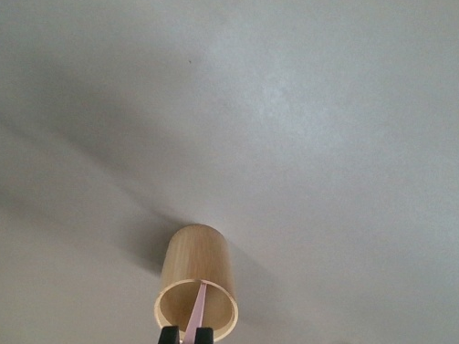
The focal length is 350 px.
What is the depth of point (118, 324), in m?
0.50
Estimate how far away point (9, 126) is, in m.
0.39
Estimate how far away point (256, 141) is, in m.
0.40
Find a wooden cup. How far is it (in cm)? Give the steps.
Pixel: (197, 253)
Endpoints: (162, 280), (233, 284)
Span in the image = √((233 − 162)² + (284 − 280)²) = 71 px
True span ≈ 7.1 cm
Depth = focal length × true span ÷ span in the image = 350 × 7.1 ÷ 71 = 35.0 cm
